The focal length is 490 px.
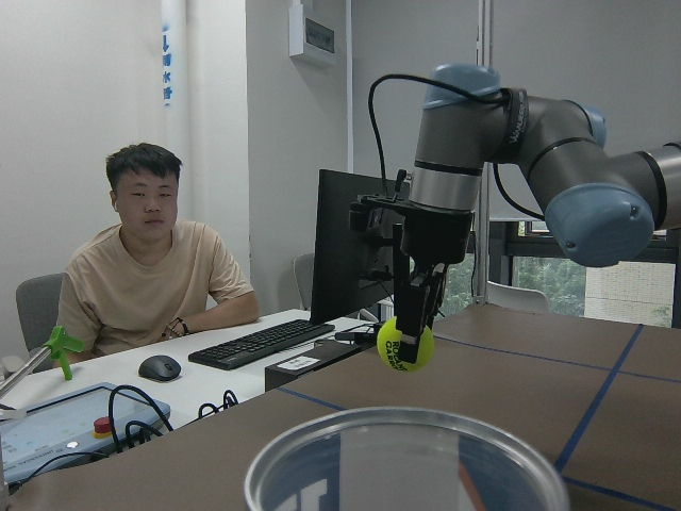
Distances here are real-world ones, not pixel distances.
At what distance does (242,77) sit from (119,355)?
1.54 m

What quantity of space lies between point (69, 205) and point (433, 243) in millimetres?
2270

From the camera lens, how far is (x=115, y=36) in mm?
2441

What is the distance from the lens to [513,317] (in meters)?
1.20

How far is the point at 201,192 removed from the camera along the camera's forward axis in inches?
99.38

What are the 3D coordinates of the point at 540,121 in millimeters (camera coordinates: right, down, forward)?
(202, -138, 500)

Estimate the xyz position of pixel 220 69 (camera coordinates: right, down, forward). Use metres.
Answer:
(-0.582, -0.913, 2.399)

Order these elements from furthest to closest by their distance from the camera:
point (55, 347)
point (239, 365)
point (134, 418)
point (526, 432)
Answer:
point (239, 365), point (55, 347), point (134, 418), point (526, 432)

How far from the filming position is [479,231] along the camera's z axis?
53.62 inches

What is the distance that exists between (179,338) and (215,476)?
990 mm

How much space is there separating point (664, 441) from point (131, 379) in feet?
3.19

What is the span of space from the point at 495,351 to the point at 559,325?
28.8cm

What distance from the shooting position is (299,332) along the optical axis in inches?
54.88

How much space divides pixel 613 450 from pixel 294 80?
94.16 inches

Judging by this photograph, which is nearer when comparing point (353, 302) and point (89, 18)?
point (353, 302)

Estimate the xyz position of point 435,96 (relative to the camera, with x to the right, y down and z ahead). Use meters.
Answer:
(0.097, -0.164, 0.502)

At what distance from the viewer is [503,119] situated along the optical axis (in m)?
0.50

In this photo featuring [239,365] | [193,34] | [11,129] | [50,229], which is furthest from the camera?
[193,34]

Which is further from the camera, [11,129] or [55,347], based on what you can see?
[11,129]

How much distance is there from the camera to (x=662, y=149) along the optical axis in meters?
0.46

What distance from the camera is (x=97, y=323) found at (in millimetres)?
1378

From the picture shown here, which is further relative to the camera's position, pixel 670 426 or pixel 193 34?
pixel 193 34

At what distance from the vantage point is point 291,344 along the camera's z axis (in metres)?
1.33
